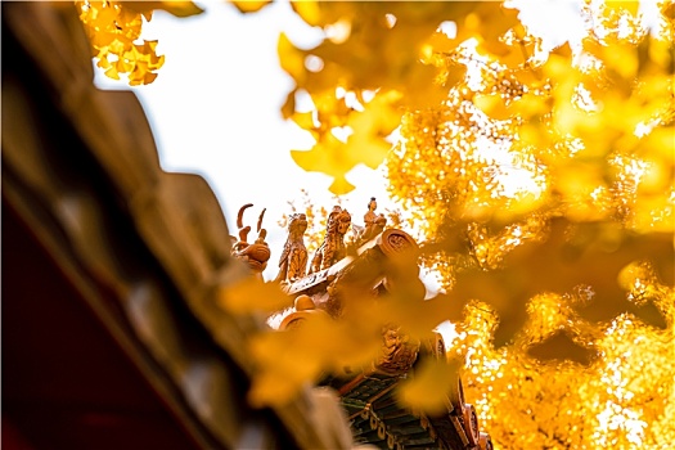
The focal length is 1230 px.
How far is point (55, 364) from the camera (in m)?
1.134
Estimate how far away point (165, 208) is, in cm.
107.6
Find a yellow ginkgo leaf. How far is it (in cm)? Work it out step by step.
Pixel: (253, 297)
Endpoints: (219, 297), (291, 298)
Size in pixels = sqrt((291 - 219)^2 + (298 - 297)^2) = 72 px
Physical size ≈ 6.5 cm
Depth = focal length * physical size / size in pixels = 1230 * 6.5 / 72 = 111.0 cm
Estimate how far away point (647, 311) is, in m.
1.448
